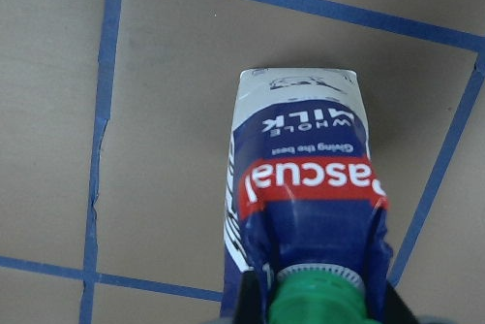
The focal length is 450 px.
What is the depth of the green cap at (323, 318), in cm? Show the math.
Real span ≈ 2.8 cm
Endpoints: (269, 318), (367, 318)
Apparent span = 367 − 269 = 98 px
Distance = focal length × real span / apparent span = 450 × 2.8 / 98 = 12.9 cm
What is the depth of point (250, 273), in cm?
15.1
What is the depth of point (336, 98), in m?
0.197
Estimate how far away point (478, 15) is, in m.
0.279
